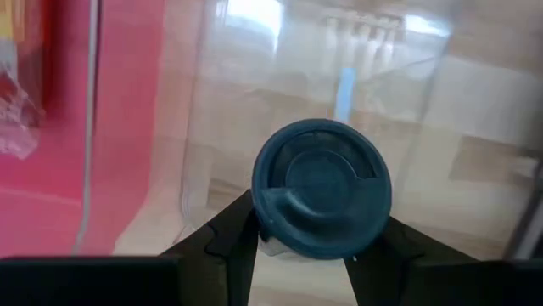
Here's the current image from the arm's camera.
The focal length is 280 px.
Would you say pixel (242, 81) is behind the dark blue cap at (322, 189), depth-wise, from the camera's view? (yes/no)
yes
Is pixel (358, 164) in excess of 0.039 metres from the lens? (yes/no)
yes
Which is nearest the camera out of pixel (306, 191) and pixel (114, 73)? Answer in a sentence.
Pixel (306, 191) is nearer the lens.
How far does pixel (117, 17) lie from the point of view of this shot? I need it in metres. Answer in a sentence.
I'd say 0.168 metres.
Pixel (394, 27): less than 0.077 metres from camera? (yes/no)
no
